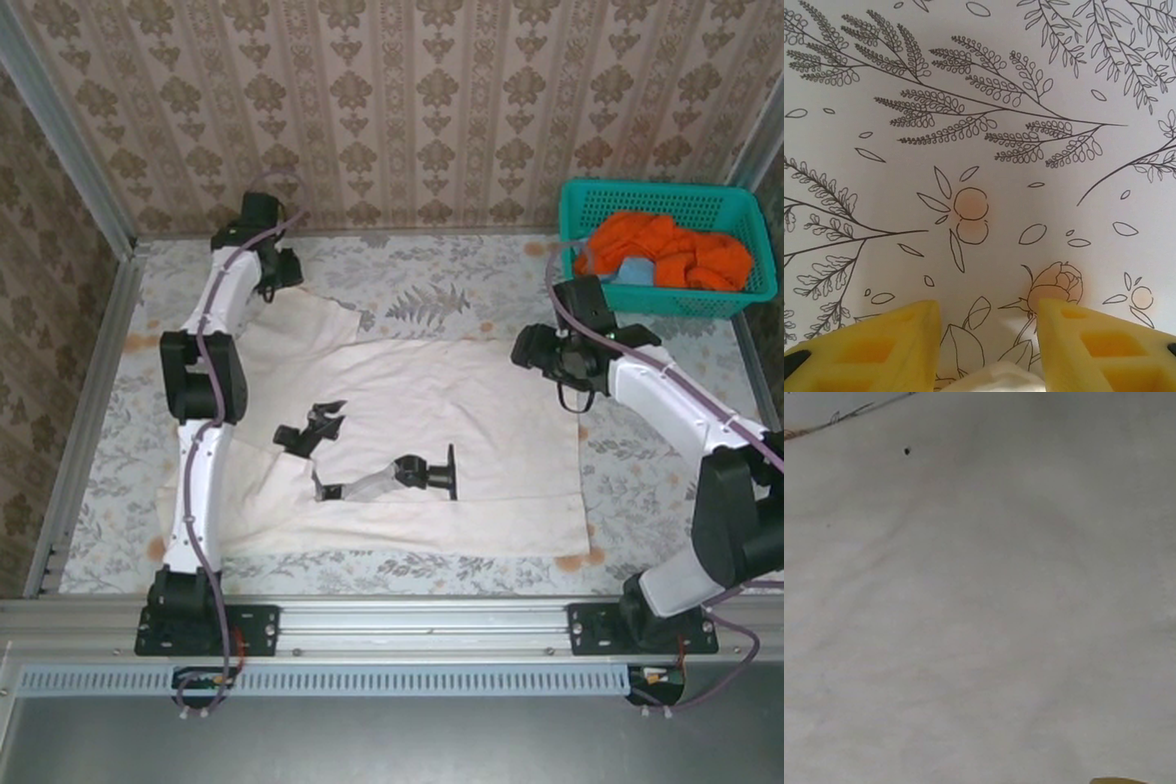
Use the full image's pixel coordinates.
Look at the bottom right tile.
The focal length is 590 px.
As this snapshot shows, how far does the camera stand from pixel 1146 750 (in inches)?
7.61

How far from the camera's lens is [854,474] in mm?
214

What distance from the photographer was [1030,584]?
0.20 m

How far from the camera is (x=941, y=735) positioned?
0.20 meters

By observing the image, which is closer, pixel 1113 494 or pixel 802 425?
pixel 1113 494

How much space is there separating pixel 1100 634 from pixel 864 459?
4.10 inches

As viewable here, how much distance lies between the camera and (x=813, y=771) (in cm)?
21.2

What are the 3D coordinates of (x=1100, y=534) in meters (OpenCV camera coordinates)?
(0.039, -0.017, 0.199)

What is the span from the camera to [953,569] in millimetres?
206

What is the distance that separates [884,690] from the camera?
0.21 metres

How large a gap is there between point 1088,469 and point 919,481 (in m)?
0.06

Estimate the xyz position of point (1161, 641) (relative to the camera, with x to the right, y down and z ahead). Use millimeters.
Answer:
(56, 17, 194)

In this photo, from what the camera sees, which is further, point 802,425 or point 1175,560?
point 802,425

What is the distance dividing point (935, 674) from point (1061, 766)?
51 millimetres

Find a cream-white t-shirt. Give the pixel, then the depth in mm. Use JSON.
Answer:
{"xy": [858, 676], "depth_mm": 210}

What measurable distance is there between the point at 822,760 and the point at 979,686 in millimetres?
66

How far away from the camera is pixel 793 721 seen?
214mm
